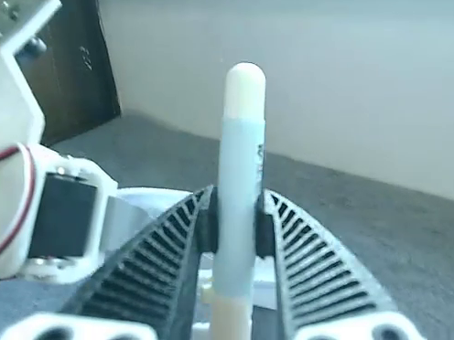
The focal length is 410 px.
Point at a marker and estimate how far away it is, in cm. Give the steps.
Position in the image: (244, 124)
Edge pixels: (218, 200), (256, 202)
Span in the image = √((256 - 218)² + (202 - 200)²) = 38 px
Real span ≈ 1.1 cm
Depth = focal length × real span / span in the image = 410 × 1.1 / 38 = 11.9 cm
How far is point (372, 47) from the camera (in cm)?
47.7
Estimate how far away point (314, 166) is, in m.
0.60
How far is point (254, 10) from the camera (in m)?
0.55
